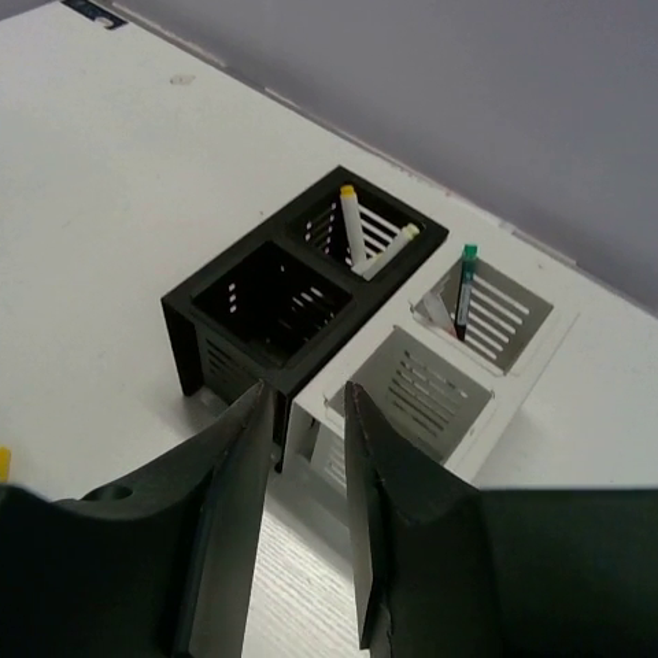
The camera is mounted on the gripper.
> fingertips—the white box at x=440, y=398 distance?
9.2 inches.
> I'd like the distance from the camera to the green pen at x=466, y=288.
15.4 inches.
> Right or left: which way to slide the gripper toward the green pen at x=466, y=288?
Right.
